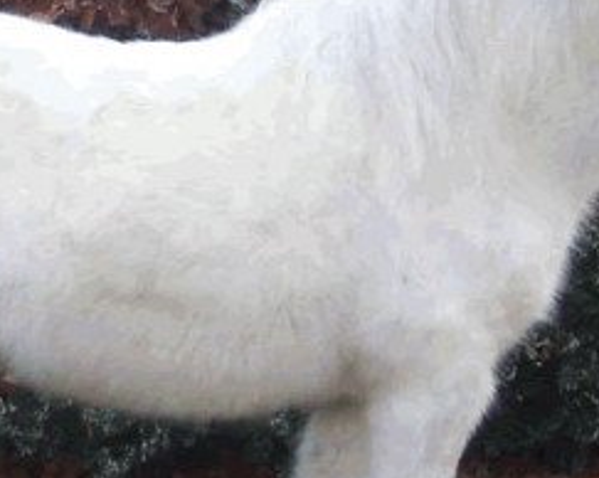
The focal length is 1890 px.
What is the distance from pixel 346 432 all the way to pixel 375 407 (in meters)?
0.27

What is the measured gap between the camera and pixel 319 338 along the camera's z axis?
441 centimetres

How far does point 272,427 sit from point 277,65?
286 cm

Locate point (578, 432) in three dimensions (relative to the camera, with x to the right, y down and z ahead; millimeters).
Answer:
(1073, 746, 7294)

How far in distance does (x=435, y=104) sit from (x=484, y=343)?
582 mm

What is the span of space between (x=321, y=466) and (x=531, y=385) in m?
2.70

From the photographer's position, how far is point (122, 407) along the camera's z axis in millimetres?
4494

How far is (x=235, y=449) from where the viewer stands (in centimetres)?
746

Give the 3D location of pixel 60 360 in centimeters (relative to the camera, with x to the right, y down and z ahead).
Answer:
(-56, 28, 437)

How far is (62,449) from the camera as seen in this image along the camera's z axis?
23.9ft

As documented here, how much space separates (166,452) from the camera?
7.40m

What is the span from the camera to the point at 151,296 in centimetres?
432

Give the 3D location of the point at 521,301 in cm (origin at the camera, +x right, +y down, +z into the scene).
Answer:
(53, 15, 450)

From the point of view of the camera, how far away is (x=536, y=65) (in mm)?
4560

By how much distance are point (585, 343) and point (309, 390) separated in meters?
2.93

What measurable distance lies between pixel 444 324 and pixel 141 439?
3009 millimetres

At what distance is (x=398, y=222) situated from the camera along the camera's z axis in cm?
443

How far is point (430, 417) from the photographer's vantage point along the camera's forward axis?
443 cm
